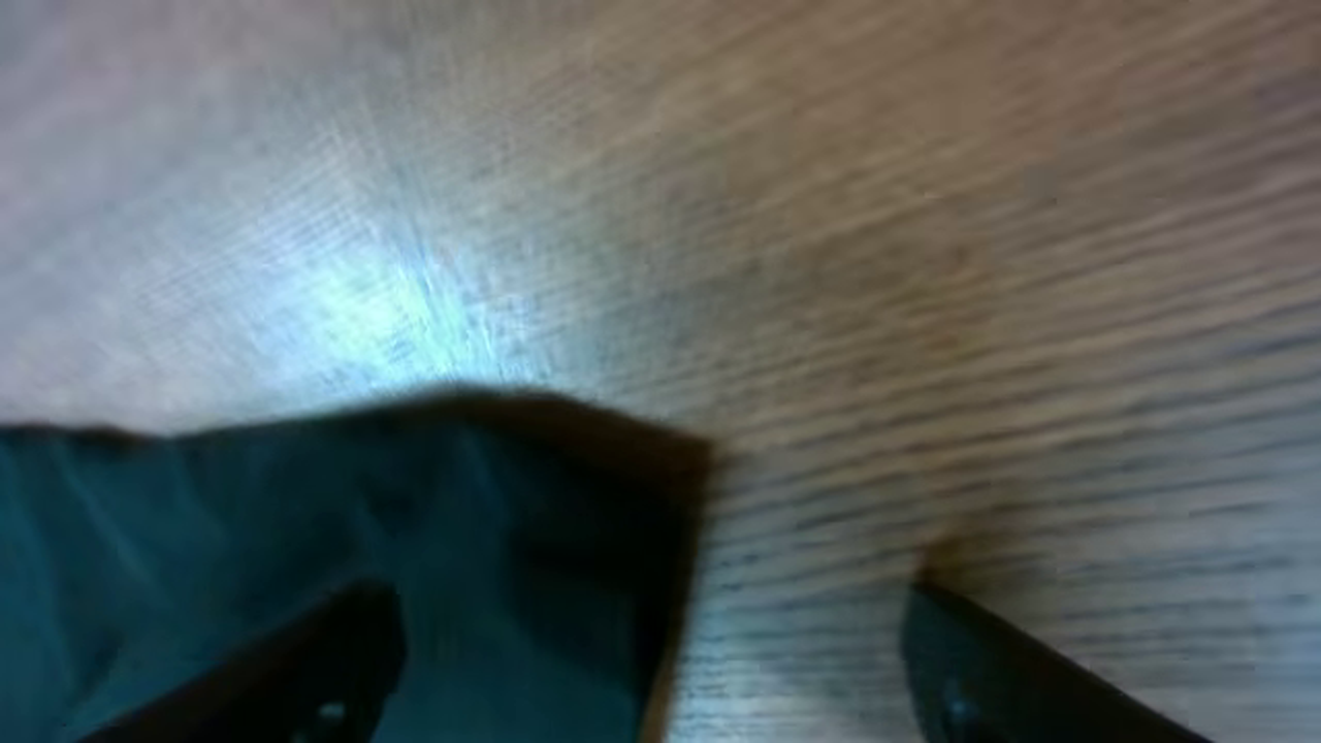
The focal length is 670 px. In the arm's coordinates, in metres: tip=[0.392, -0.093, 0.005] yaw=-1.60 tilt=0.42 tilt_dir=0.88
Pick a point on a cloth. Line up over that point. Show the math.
Cloth: at (496, 517)
Going straight down, the gripper lands at: (691, 558)
Error right in the picture ≈ -0.035 m
Error up in the picture ≈ 0.004 m
Picture right, in the arm's axes = (cos(yaw), sin(yaw)) = (cos(-1.60), sin(-1.60)) = (-0.029, -1.000)
Picture up, in the arm's axes = (-sin(yaw), cos(yaw)) = (1.000, -0.029)
Move = error right × picture right + error up × picture up = -0.035 × (-0.029, -1.000) + 0.004 × (1.000, -0.029) = (0.005, 0.035) m
Goal = tip + move = (0.392, -0.093) + (0.005, 0.035) = (0.397, -0.058) m
Length of the move = √(0.005² + 0.035²) = 0.035 m
Lined up before the move (within 0.02 m)? 0.035 ≥ 0.02, so no
